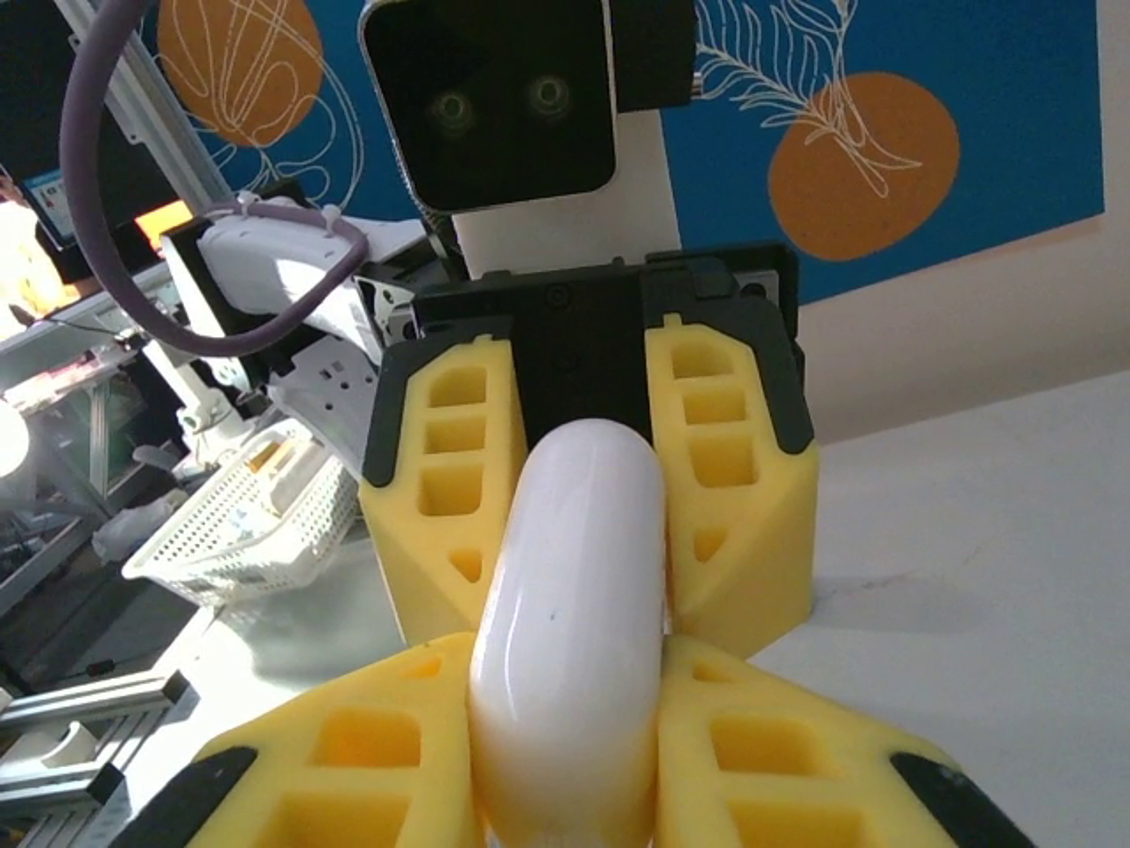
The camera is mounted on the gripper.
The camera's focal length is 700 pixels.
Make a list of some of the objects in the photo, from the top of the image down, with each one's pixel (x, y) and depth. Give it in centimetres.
blue orange wall poster: [883, 140]; 60.5 cm
white plastic basket: [198, 553]; 88.6 cm

